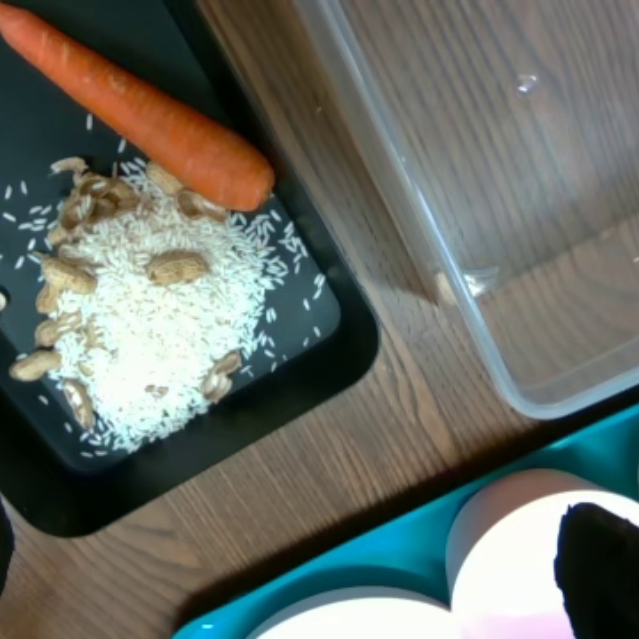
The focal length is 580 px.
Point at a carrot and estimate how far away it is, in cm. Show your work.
Location: (219, 165)
Opposite edges: (111, 126), (141, 80)
Size in pixels = √((141 − 111)² + (126 − 80)²) = 55 px
Actual size ≈ 2.2 cm
Depth = focal length × actual size / size in pixels = 580 × 2.2 / 55 = 23.2 cm
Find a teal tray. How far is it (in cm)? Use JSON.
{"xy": [393, 558], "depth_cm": 33.5}
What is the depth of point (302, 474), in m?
0.320
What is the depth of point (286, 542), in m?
0.332
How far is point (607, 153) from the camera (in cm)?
28.2
